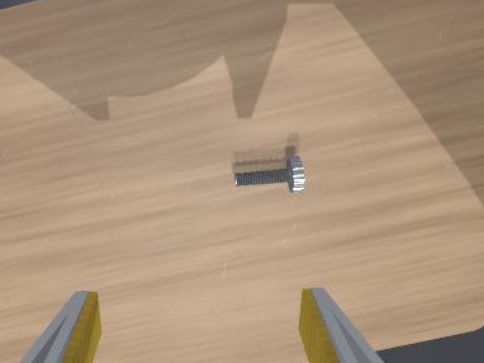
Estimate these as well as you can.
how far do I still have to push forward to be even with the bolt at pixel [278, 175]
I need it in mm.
Still 72 mm.
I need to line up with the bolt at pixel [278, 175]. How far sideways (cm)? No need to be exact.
It's 3 cm right.
